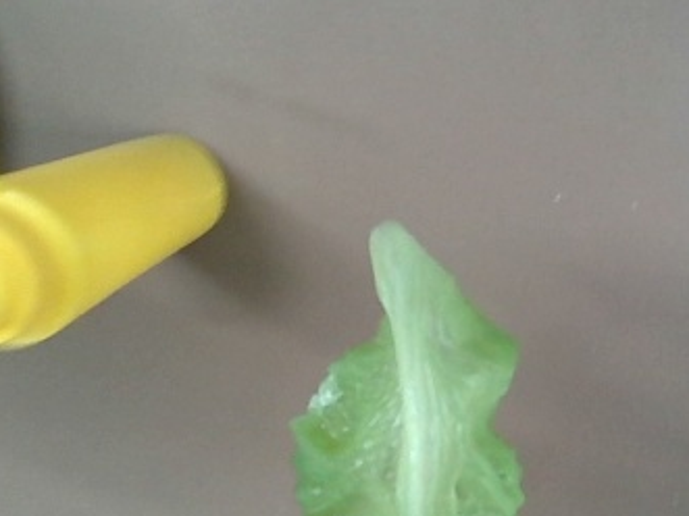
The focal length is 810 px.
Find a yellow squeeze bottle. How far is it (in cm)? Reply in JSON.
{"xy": [11, 254], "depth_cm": 21.1}
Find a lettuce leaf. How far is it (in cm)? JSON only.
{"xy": [404, 458], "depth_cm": 16.6}
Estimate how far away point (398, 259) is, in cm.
17.7
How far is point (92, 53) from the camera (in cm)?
33.8
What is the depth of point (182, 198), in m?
0.30
